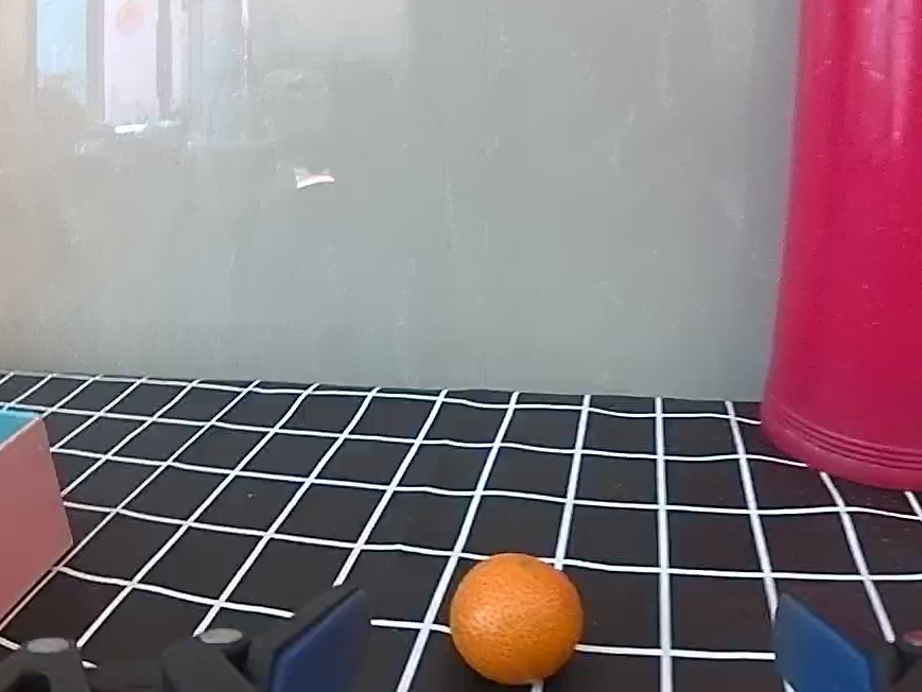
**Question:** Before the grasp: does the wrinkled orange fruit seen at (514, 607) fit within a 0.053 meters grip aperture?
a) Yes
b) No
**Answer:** a) Yes

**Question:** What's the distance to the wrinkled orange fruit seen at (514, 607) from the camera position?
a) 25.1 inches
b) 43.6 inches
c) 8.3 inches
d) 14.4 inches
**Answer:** c) 8.3 inches

